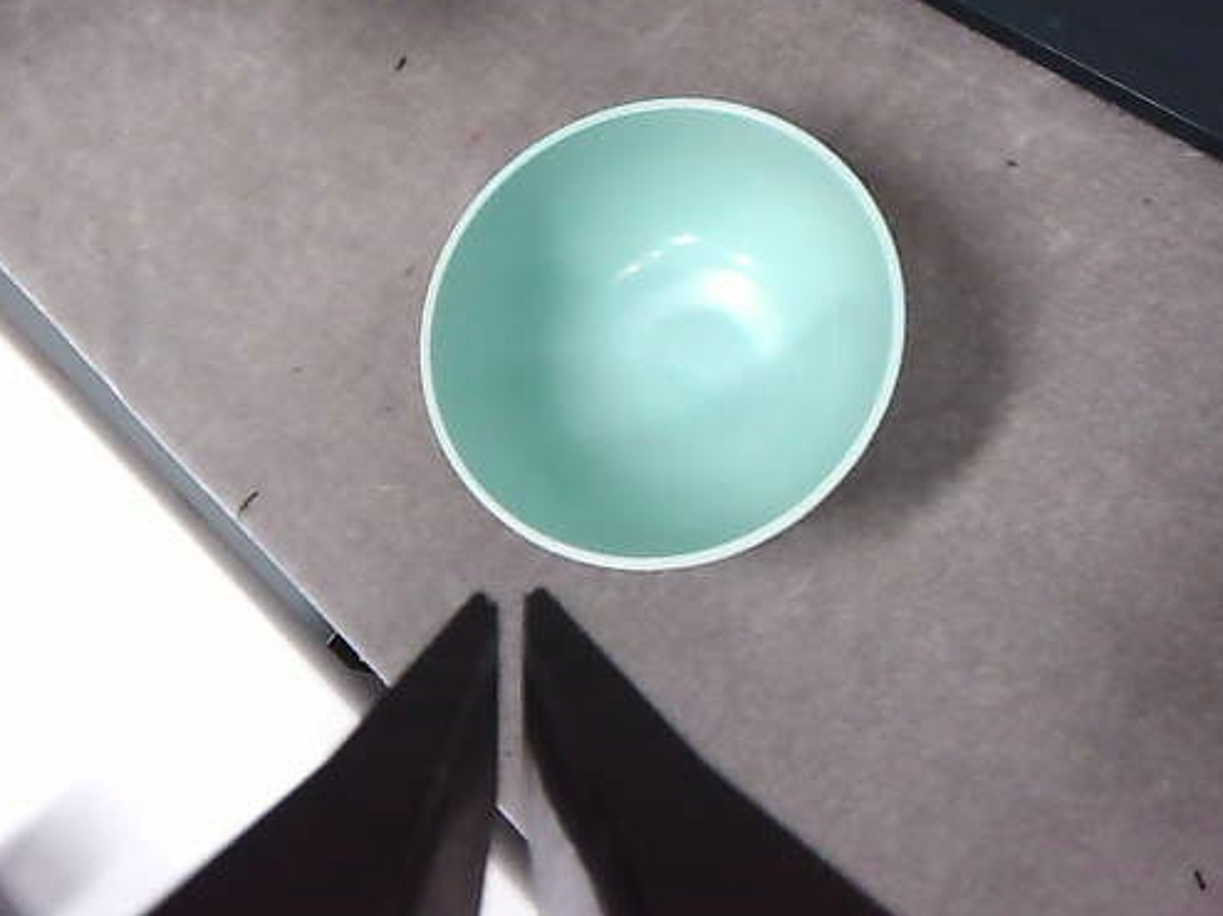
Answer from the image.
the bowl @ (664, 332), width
In reality, the bowl @ (664, 332) is 114 mm wide.
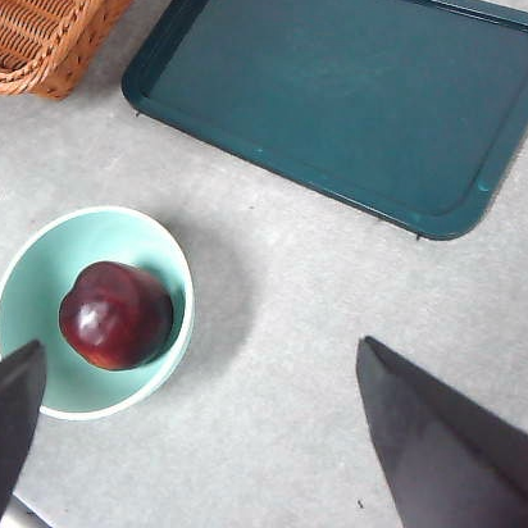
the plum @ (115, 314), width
In reality, the plum @ (115, 314) is 62 mm wide.
